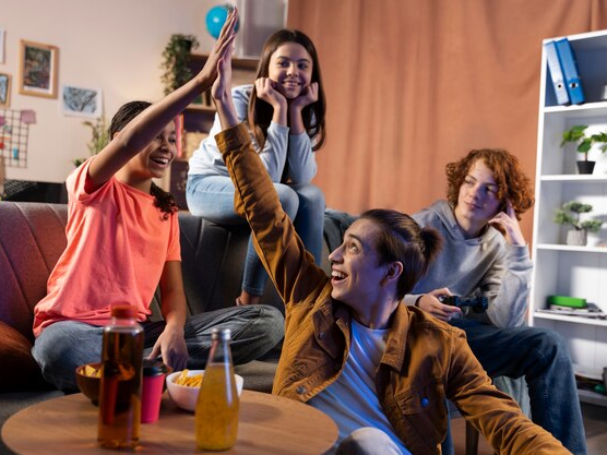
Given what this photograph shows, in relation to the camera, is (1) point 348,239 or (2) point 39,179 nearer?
(1) point 348,239

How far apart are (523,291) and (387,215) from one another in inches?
35.0

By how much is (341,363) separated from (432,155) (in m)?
3.35

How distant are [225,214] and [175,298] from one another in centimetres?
57

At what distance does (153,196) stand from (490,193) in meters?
1.15

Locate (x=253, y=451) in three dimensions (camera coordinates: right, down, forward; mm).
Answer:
(-74, 332, 1091)

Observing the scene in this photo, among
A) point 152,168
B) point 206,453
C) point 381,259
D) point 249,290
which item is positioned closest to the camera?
point 206,453

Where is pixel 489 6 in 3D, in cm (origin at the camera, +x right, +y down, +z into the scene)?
(114, -136, 452)

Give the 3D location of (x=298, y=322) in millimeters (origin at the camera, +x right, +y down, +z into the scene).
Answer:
(-11, 214, 1663)

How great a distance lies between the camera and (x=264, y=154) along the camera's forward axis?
2.50 metres

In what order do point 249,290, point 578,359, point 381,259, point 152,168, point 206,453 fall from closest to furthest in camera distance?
point 206,453 < point 381,259 < point 152,168 < point 249,290 < point 578,359

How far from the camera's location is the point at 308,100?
2.58m

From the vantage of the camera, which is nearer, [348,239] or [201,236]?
[348,239]

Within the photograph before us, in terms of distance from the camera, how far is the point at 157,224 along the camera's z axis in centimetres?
215

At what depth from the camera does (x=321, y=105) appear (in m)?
2.72

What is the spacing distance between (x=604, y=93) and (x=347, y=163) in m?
1.89

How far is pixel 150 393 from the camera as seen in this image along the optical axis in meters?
1.19

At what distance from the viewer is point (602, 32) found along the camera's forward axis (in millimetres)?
3853

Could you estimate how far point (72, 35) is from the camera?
17.5 feet

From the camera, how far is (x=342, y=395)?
1574 mm

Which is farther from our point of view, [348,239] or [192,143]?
[192,143]

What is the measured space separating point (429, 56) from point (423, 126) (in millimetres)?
456

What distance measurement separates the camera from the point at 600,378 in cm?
387
